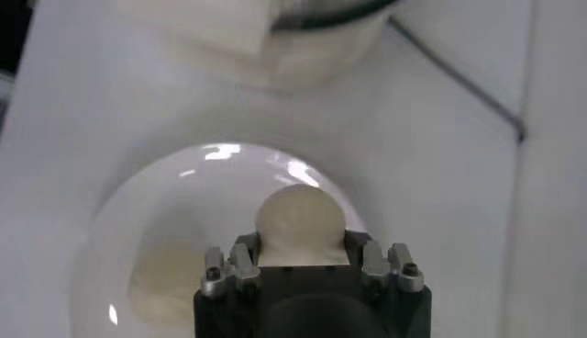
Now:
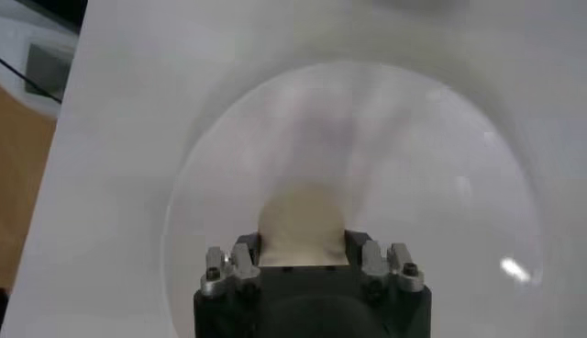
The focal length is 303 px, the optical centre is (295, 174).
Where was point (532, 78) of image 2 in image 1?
[379, 144]
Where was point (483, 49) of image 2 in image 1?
[339, 123]
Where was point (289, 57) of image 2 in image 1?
[180, 137]
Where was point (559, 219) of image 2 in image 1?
hidden
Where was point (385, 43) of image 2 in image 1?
[259, 122]
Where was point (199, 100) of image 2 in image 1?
[106, 175]
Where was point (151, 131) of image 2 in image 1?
[66, 202]
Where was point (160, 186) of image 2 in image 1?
[73, 248]
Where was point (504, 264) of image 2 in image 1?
hidden
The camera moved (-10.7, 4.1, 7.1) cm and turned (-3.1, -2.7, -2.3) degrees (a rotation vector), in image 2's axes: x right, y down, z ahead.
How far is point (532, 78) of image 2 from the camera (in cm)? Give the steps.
Same point in image 1: (379, 144)
Lens distortion: small
Without the rotation = (379, 144) rotated by (3.1, 2.7, 2.3) degrees = (397, 131)
Shift in x = 397 - 532 = -135 px
Pixels from centre = 397 - 295 = 102 px
Depth = (focal length · move right - pixels from centre · move ahead) / shift = (303 · (-10.7) - 102 · 7.1) / (-135) = (-3242.1 - 724.2) / (-135) = -3966.3 / (-135) = 29.4 cm
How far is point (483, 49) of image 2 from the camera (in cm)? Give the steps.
Same point in image 1: (339, 123)
Lens distortion: small
Without the rotation = (339, 123) rotated by (3.1, 2.7, 2.3) degrees = (357, 108)
Shift in x = 357 - 483 = -126 px
Pixels from centre = 357 - 295 = 62 px
Depth = (focal length · move right - pixels from centre · move ahead) / shift = (303 · (-10.7) - 62 · 7.1) / (-126) = (-3242.1 - 440.2) / (-126) = -3682.3 / (-126) = 29.2 cm
